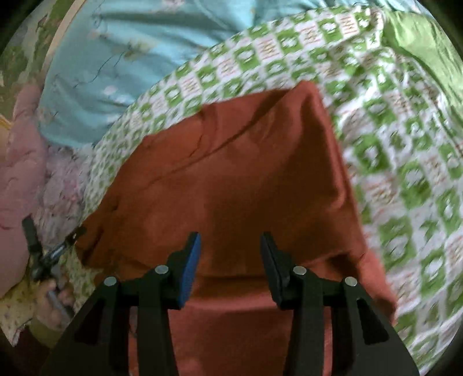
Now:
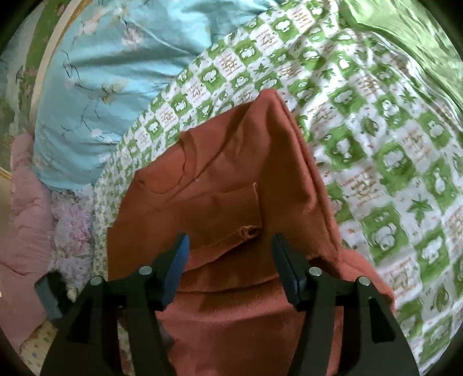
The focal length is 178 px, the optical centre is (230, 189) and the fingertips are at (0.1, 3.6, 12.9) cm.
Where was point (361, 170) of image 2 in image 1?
[384, 180]
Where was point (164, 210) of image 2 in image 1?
[170, 181]
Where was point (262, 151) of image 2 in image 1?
[292, 140]
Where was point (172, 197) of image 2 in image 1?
[180, 168]
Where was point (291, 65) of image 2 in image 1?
[331, 65]
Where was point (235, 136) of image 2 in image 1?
[264, 119]
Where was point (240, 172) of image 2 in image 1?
[264, 156]
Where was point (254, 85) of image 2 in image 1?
[291, 75]
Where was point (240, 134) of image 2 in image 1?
[271, 119]
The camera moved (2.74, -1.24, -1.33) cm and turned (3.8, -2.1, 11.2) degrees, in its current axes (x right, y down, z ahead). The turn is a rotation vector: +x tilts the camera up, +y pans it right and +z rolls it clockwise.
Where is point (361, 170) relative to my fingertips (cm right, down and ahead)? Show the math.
Match in image 1: (384, 180)
Lens distortion: too large to triangulate
Depth ≈ 13.1 cm
Right of the camera ≈ 12.1 cm
Down from the camera ≈ -1.8 cm
From the fingertips = (right, down, depth) − fingertips = (12.1, -1.8, 13.1) − (0.1, 3.6, 12.9) = (12.0, -5.4, 0.2) cm
Between the fingers? no
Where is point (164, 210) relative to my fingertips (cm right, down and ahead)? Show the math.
Match in image 1: (170, 181)
Lens distortion: too large to triangulate
Depth ≈ 27.5 cm
Right of the camera ≈ -10.8 cm
Down from the camera ≈ 3.4 cm
From the fingertips = (right, down, depth) − fingertips = (-10.8, 3.4, 27.5) − (0.1, 3.6, 12.9) = (-10.9, -0.2, 14.6) cm
Between the fingers? no
